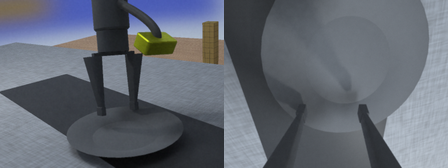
Give me the range from the camera to pixel 232,50.
A. 2 inches
B. 10 inches
C. 5 inches
C
Give me the range from the camera to the plate at 344,56.
A. 6 inches
B. 10 inches
C. 3 inches
D. 19 inches
A
Give me the range from the camera to pixel 326,32. No need to be exact.
5 inches
